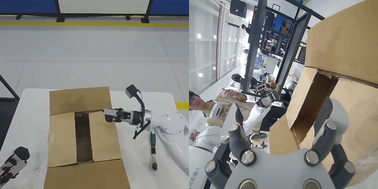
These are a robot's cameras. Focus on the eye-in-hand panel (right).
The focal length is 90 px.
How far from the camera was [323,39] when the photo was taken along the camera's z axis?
217 mm

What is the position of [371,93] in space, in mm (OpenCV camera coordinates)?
(133, -1, 118)

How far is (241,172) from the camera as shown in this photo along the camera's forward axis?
0.164 ft

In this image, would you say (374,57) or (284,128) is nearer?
(374,57)

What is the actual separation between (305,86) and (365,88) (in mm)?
167

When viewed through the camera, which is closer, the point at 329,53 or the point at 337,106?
the point at 337,106

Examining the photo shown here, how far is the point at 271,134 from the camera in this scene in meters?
0.376

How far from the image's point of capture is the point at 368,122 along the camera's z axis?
0.372ft

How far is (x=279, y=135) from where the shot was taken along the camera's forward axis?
336 millimetres

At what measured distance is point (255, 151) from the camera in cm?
6.1

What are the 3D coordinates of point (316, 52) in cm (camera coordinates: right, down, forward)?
(9.9, -12.6, 25.0)

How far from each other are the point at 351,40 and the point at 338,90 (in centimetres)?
9.9

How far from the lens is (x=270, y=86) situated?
2.763 feet

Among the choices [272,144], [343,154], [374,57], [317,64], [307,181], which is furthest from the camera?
[272,144]

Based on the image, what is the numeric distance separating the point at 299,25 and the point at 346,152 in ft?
2.976

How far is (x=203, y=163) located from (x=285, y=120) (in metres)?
0.360

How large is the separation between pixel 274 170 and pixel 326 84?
0.310m

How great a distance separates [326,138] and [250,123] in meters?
0.683

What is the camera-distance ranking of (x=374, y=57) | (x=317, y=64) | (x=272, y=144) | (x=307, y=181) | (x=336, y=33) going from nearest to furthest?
(x=307, y=181), (x=374, y=57), (x=336, y=33), (x=317, y=64), (x=272, y=144)

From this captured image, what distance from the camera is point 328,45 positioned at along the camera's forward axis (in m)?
0.200

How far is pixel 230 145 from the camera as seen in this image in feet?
0.211

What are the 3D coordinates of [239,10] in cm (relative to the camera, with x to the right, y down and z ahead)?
(-145.4, -278.3, 260.2)

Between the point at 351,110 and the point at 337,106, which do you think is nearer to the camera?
the point at 337,106
